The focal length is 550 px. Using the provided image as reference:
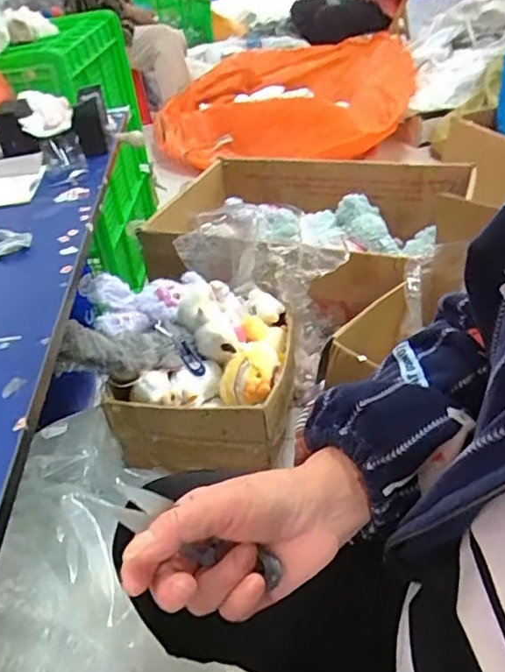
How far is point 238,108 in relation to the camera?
240.0 centimetres

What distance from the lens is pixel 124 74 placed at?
4.939ft

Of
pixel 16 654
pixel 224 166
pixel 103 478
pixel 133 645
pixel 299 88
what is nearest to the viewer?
pixel 16 654

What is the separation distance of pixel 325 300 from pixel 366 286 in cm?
8.4

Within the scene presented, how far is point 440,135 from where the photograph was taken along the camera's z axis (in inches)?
86.85

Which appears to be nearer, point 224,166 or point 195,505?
point 195,505

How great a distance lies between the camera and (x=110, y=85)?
4.573 feet

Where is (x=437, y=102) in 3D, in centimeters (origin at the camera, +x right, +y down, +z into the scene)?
(72.8, -91.9, 217.6)

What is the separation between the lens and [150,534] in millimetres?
282

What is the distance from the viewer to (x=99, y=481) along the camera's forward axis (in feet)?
2.602

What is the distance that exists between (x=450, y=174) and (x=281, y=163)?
0.416 meters

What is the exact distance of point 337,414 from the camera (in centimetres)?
33.5

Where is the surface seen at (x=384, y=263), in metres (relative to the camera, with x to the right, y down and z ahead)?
(0.253, -0.140, 1.065)

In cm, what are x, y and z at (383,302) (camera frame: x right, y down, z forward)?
(21.3, -5.4, 90.3)

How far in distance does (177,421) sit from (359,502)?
51.0 cm

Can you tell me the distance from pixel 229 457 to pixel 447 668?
549 mm

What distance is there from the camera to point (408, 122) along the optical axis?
214.3 cm

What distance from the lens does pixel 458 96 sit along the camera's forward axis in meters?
2.215

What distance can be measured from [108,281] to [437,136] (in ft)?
5.712

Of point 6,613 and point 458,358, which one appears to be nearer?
point 458,358

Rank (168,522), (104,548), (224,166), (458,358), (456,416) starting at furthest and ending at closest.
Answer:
(224,166) > (104,548) > (458,358) > (456,416) > (168,522)

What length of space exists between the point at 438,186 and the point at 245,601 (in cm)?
127.4
